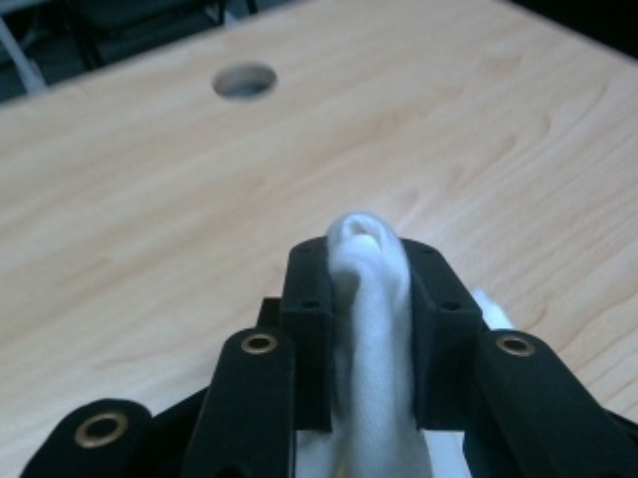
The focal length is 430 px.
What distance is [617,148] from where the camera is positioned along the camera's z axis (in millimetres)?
270

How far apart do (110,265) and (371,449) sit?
201 mm

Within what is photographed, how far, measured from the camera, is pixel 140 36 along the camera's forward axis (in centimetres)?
104.2

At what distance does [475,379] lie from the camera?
70 millimetres

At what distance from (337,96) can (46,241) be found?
211 mm

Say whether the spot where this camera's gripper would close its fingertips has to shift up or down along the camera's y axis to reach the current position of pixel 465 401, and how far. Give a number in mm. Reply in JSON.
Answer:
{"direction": "down", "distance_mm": 20}

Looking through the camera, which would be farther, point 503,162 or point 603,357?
point 503,162

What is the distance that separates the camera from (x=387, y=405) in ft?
0.253

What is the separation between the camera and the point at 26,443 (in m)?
0.179

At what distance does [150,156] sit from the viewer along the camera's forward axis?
28.5 centimetres

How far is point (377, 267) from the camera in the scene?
3.43 inches

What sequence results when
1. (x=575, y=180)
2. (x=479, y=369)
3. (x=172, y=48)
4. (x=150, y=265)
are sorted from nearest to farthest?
1. (x=479, y=369)
2. (x=150, y=265)
3. (x=575, y=180)
4. (x=172, y=48)

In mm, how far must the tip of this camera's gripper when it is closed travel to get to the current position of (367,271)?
28

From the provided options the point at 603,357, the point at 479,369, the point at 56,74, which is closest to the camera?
the point at 479,369

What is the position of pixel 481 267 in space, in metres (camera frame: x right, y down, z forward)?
(0.083, 0.015, 0.221)

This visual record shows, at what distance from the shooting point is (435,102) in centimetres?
30.6

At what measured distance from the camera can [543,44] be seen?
346 mm

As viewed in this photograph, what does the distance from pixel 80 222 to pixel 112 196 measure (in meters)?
0.024

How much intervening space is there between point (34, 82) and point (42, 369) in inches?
64.64

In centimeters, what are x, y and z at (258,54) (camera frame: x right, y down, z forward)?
(-5.0, -15.2, 35.5)

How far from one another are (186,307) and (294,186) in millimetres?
96

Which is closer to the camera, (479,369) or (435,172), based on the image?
(479,369)

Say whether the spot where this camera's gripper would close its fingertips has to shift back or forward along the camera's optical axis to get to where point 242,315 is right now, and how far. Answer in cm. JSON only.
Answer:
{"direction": "forward", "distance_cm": 9.7}

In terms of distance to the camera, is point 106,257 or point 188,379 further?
point 106,257

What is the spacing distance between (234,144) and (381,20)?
193 mm

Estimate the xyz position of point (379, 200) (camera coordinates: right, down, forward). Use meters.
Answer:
(0.035, -0.023, 0.252)

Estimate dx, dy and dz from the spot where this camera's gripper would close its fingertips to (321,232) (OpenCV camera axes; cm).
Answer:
(-0.7, -1.1, 12.6)
